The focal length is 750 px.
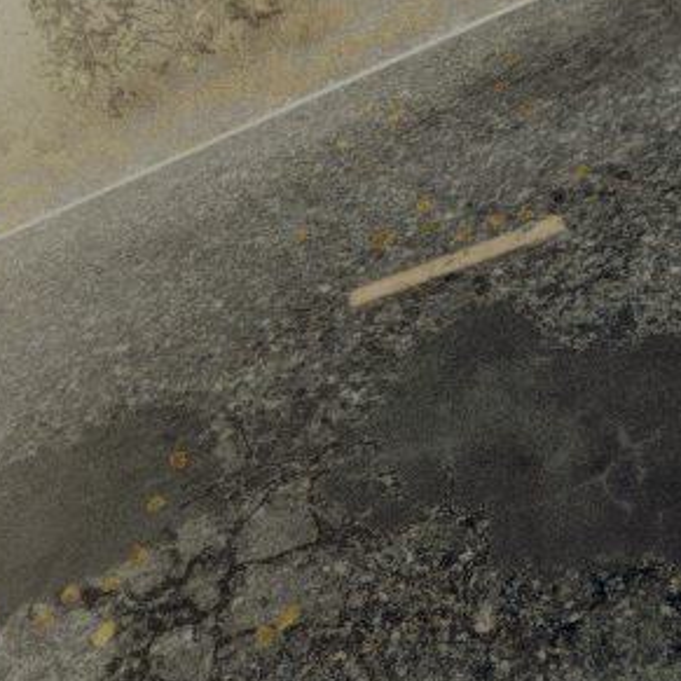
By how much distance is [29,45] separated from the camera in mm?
13749

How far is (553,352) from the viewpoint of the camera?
428 cm

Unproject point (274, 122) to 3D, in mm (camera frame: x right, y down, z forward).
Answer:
(-708, -2363, 8004)

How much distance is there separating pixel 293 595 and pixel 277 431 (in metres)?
1.11

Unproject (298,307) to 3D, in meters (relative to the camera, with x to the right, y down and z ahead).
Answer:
(-0.31, -0.25, 5.54)

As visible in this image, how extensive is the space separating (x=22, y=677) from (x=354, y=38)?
742cm

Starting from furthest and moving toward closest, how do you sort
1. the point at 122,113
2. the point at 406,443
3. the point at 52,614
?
the point at 122,113 → the point at 52,614 → the point at 406,443

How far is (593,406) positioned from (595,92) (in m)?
2.95

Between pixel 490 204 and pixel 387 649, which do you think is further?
pixel 490 204

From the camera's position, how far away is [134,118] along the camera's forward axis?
1036 centimetres

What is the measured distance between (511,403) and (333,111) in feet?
14.5

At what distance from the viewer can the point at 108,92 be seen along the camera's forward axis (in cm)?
1111

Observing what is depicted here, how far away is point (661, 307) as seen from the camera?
13.7ft

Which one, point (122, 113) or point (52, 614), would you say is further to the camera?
point (122, 113)

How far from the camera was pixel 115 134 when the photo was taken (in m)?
9.95

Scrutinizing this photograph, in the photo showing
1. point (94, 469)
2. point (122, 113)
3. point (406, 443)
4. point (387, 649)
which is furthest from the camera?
point (122, 113)

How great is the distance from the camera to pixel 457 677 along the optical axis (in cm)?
342

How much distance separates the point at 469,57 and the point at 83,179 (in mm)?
5348

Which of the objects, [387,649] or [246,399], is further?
[246,399]

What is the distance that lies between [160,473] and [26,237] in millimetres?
4978

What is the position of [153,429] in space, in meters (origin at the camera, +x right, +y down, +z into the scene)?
(-1.33, 0.62, 5.35)

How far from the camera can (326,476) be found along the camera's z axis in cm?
442

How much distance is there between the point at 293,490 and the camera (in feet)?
14.6
